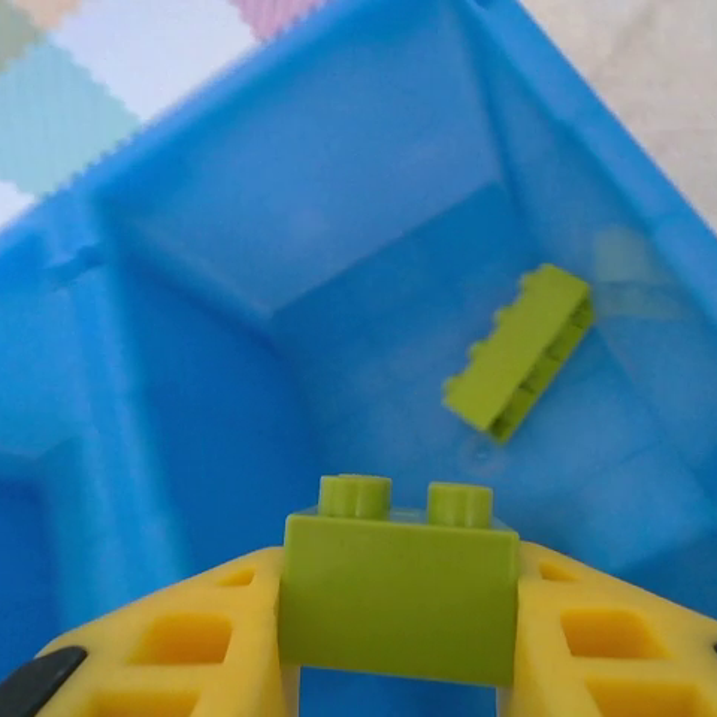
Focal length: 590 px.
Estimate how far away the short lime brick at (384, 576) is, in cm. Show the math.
True size ≈ 3.1 cm
Endpoints: (283, 568), (516, 588)
Size in the image = √((516 - 283)² + (588 - 568)²) = 234 px
Distance = focal length · true size / size in the image = 590 · 3.1 / 234 = 7.8 cm
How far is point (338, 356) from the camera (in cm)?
26.7
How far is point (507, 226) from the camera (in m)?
0.256
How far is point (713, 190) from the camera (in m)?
0.237
